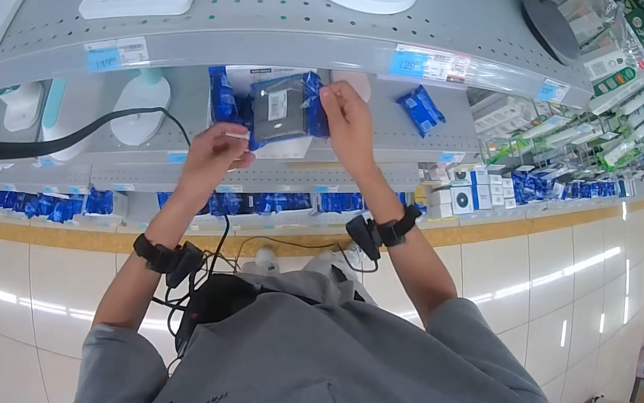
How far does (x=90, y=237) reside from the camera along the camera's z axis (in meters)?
1.317

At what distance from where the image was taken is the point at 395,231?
42.6 cm

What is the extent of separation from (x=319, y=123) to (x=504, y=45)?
0.975 feet

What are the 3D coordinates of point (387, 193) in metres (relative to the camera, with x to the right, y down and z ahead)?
(0.091, -0.010, 0.434)

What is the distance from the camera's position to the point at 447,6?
35.4 centimetres

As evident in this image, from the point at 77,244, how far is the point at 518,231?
2.610 meters

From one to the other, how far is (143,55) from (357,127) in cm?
27.8

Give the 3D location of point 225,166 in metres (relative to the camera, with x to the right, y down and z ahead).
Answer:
(-0.131, -0.047, 0.417)

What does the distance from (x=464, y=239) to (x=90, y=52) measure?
1836mm

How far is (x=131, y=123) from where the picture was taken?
61.8 centimetres

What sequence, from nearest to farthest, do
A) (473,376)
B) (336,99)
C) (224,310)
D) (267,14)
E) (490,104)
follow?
1. (473,376)
2. (267,14)
3. (336,99)
4. (224,310)
5. (490,104)

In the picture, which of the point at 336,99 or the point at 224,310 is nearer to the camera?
the point at 336,99

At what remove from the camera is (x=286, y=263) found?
1.446 m

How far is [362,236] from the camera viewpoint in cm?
47.4

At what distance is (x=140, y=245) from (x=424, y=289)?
1.280 ft

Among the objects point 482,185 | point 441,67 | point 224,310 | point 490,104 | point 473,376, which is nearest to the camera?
point 473,376

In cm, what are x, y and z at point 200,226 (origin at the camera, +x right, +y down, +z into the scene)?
(-53.6, 11.5, 134.1)

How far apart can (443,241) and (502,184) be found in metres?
0.452

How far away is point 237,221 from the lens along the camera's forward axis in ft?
4.251

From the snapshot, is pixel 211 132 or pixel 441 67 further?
pixel 211 132

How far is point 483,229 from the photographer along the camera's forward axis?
5.536ft

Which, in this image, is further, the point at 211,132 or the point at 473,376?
the point at 211,132

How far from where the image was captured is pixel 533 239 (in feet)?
5.907
